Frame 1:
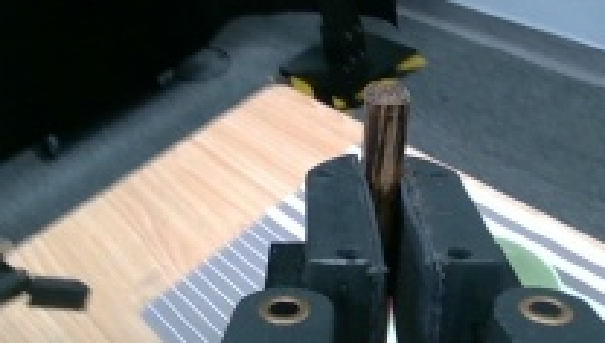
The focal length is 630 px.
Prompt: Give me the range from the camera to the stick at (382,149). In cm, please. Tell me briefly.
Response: I'd estimate 9.6 cm.

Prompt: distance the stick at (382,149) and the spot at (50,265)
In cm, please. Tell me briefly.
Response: Approximately 59.8 cm.

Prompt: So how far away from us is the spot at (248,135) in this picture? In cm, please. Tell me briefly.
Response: Roughly 72.3 cm from the viewpoint.

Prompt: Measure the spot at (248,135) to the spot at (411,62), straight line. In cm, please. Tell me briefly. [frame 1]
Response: My estimate is 119.1 cm.

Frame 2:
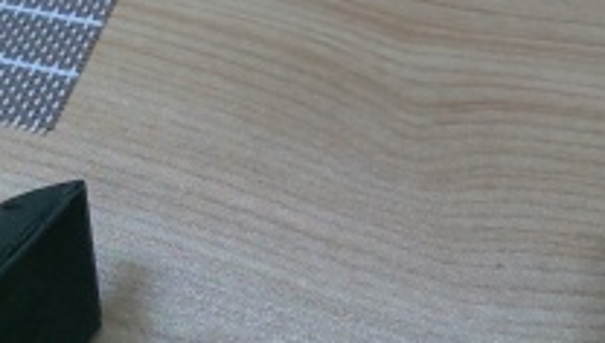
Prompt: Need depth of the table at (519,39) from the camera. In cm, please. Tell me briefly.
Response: Somewhere near 12.2 cm.

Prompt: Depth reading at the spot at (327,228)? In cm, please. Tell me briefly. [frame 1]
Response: About 8.4 cm.

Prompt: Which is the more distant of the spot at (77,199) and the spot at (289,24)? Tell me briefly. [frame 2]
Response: It would be the spot at (289,24).

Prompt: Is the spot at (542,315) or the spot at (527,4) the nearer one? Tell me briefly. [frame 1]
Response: Looks like the spot at (542,315).

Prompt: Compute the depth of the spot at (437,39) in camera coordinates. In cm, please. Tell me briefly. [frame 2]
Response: Maybe 12.3 cm.

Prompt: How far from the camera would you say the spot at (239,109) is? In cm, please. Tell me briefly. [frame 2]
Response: Roughly 11.7 cm.

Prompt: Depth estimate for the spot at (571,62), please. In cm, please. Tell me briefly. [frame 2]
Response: I'd say 11.9 cm.

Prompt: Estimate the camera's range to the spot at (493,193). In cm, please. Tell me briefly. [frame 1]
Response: Its depth is about 58.2 cm.

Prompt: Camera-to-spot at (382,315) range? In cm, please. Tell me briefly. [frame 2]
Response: Roughly 9.9 cm from the viewpoint.

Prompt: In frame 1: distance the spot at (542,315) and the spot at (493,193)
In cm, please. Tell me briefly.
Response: ~53.4 cm

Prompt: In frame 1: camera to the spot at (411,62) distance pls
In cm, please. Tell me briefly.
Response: 181.9 cm from the camera.

